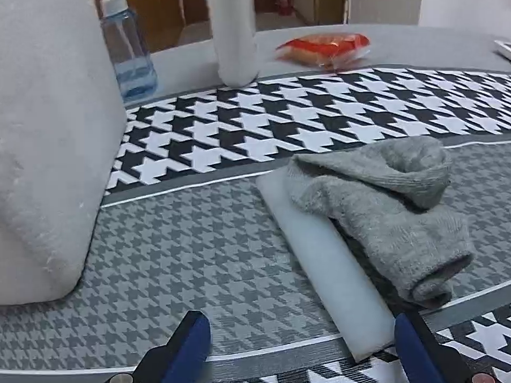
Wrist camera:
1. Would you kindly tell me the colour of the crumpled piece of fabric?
The crumpled fabric is grey.
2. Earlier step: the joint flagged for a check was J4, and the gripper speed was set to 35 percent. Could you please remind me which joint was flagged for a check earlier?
Joint J4
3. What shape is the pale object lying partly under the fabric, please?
It is a long, narrow rectangular bar.
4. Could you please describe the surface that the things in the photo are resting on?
They are resting on a surface covered with a black, white and grey houndstooth-patterned cloth.
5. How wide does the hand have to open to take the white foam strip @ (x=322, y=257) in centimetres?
2.1 cm.
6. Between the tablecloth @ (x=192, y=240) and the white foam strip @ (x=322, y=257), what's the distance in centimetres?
6.7 cm.
